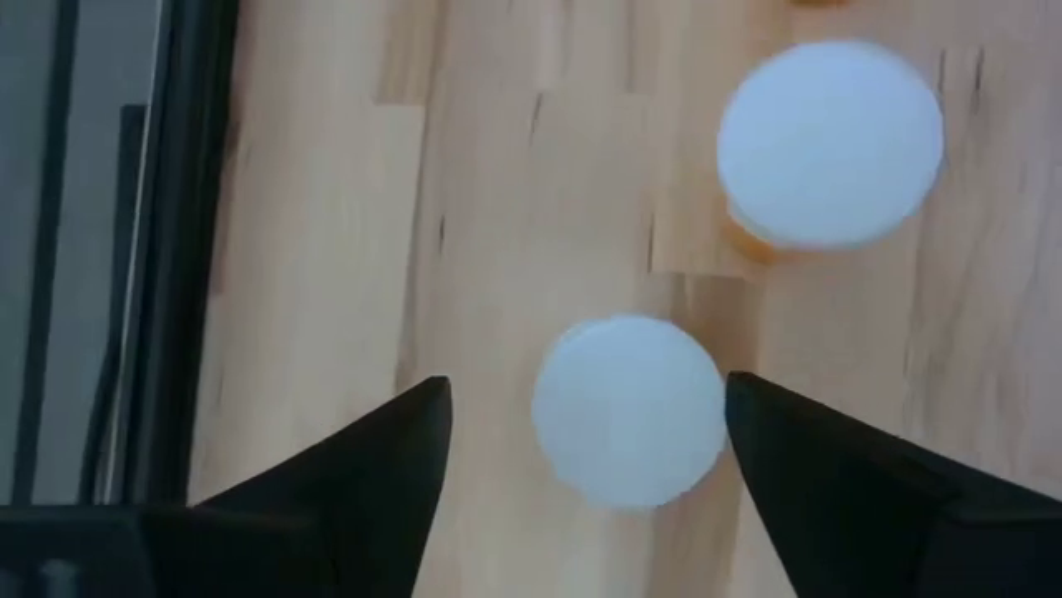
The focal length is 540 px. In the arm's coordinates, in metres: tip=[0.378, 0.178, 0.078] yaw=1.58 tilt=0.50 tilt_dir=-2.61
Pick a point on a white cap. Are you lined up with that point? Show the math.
White cap: at (832, 130)
Spot straight below the gripper: (596, 392)
Error right in the image ≈ 0.052 m
Error up in the image ≈ 0.057 m
Image right, in the arm's axes = (cos(yaw), sin(yaw)) = (cos(1.58), sin(1.58)) = (-0.009, 1.000)
Image up, in the arm's axes = (-sin(yaw), cos(yaw)) = (-1.000, -0.009)
Move = error right × image right + error up × image up = 0.052 × (-0.009, 1.000) + 0.057 × (-1.000, -0.009) = (-0.057, 0.051) m
Goal = tip + move = (0.378, 0.178) + (-0.057, 0.051) = (0.321, 0.229) m
Distance to move = √((-0.057)² + 0.051²) = 0.076 m
Lined up (within 0.02 m)? 0.076 ≥ 0.02, so no
